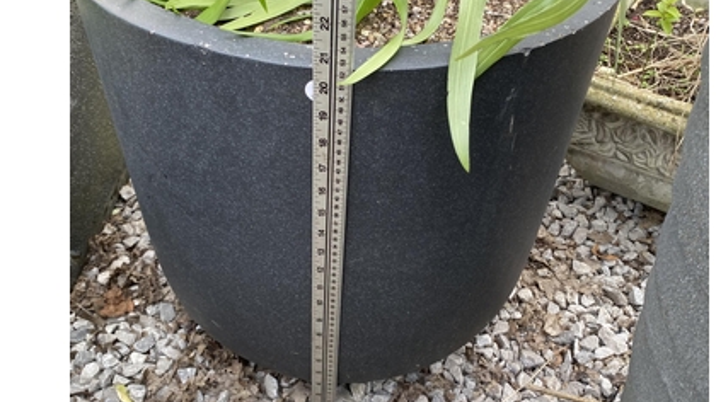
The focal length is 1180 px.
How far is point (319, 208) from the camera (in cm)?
121.9
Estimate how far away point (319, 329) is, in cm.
135.1
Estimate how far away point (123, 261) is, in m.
1.692
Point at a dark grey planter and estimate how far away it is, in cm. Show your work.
Pixel: (399, 172)
Edge pixels: (123, 147), (548, 193)
Span in the image = √((548 - 123)² + (193 - 147)²) = 427 px
Actual span ≈ 44.9 cm
Depth = focal length × actual span / span in the image = 1180 × 44.9 / 427 = 124.1 cm
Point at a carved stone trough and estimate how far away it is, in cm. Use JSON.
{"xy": [633, 120], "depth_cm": 172.3}
